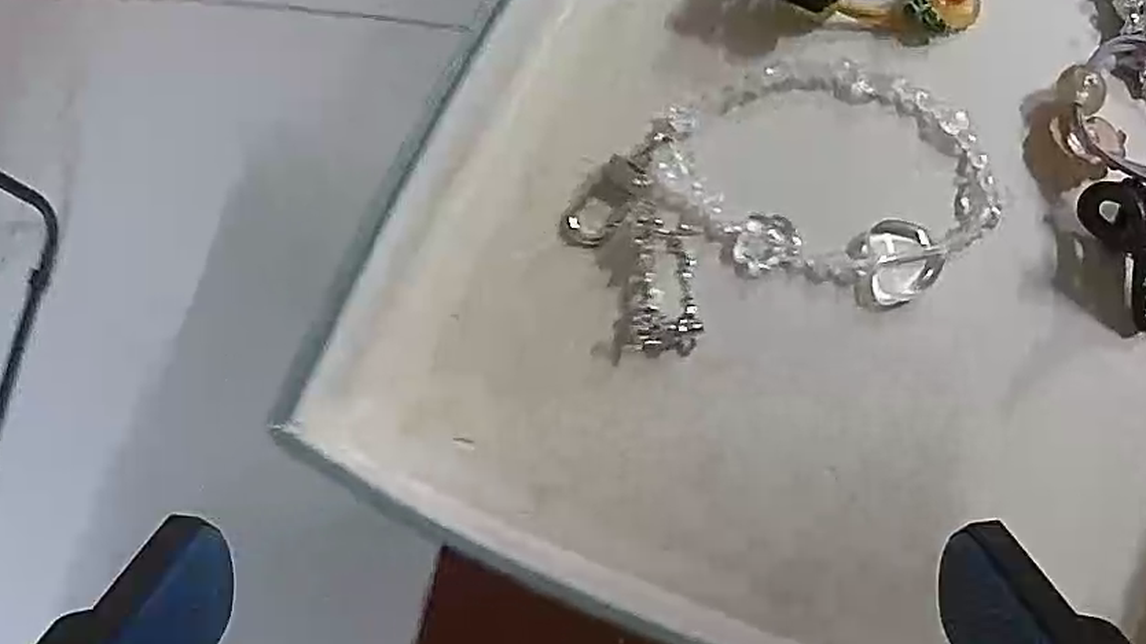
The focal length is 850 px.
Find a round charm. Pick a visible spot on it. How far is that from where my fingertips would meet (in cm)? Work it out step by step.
Where the fingertips would meet: pixel (578, 500), depth: about 13.1 cm
Round charm: pixel (896, 262), depth: about 18.3 cm
Ahead = object depth - fingertip depth = 18.3 - 13.1 = 5.2 cm
Right of the fingertips: about 7.2 cm
Down from the fingertips: about -3.9 cm
Total distance = sqrt(ahead^2 + right^2 + down^2) = sqrt(5.2^2 + 7.2^2 + (-3.9)^2) = 9.7 cm
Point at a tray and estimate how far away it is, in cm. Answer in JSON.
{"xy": [759, 497], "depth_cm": 17.1}
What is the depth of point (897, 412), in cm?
17.3
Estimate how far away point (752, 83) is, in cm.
19.7
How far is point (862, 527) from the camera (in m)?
0.167
